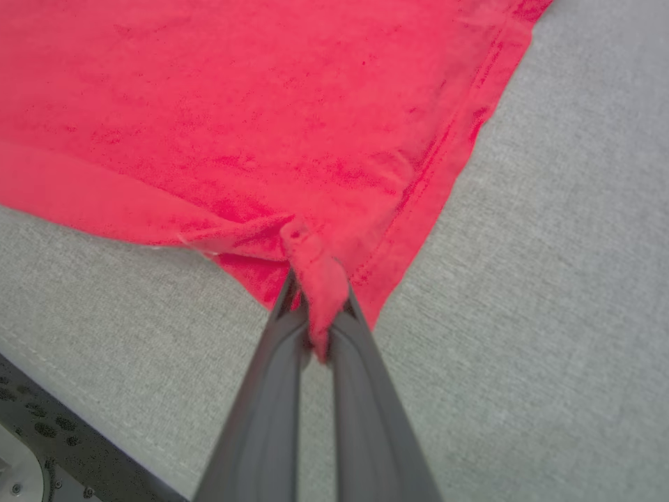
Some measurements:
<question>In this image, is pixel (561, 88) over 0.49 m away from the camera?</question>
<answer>no</answer>
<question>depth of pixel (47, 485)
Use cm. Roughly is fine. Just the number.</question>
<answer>31</answer>
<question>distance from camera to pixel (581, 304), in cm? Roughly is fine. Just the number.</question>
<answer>16</answer>
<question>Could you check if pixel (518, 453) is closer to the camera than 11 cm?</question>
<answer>no</answer>
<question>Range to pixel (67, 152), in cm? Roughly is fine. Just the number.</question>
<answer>16</answer>
